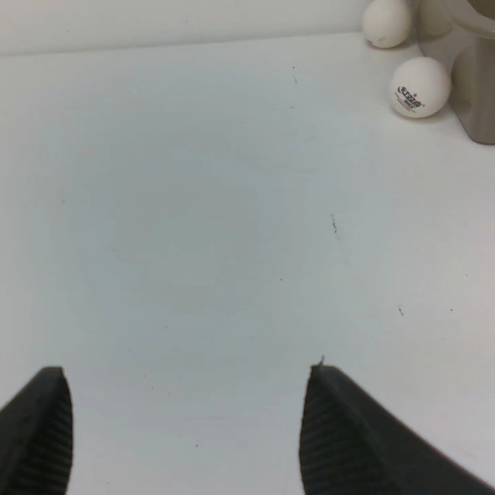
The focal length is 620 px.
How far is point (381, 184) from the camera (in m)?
0.383
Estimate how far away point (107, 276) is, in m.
0.339
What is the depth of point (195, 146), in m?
0.431
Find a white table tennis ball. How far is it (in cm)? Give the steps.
Location: (420, 90)
Edge pixels: (420, 57), (420, 117)
Apparent size = 117 − 57 = 60 px
Real size ≈ 3.9 cm
Distance = focal length × real size ÷ apparent size = 620 × 3.9 ÷ 60 = 40.3 cm
